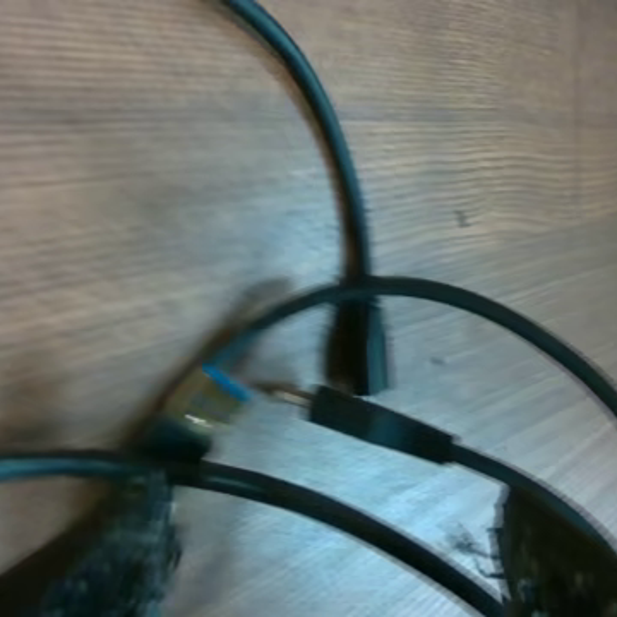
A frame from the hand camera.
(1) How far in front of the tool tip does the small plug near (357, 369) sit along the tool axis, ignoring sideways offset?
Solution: approximately 8.6 cm
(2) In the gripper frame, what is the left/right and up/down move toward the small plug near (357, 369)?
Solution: right by 0.6 cm; down by 2.6 cm
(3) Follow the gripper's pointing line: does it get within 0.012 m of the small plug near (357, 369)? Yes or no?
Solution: no
